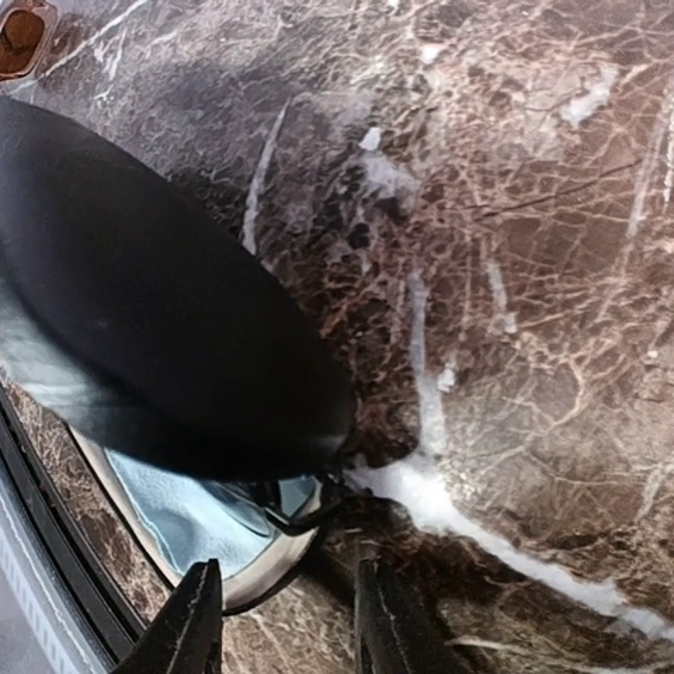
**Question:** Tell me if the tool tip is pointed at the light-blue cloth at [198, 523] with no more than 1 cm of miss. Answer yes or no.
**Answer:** No.

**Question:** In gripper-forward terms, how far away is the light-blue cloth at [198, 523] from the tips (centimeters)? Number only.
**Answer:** 2.9

